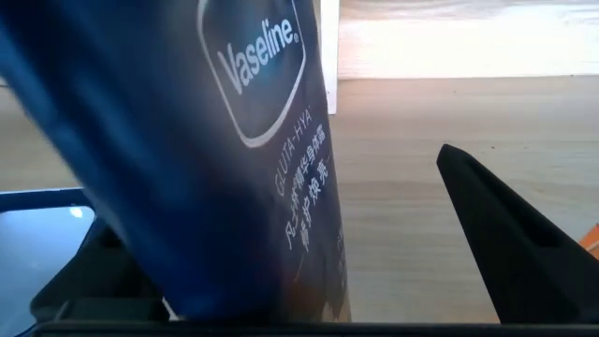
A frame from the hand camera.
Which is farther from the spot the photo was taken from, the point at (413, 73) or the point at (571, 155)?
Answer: point at (413, 73)
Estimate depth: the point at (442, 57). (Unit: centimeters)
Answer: 39.7
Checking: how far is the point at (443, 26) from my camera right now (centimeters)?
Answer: 37.3
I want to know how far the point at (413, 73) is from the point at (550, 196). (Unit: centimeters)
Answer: 23.6
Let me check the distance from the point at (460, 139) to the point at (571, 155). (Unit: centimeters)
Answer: 9.0
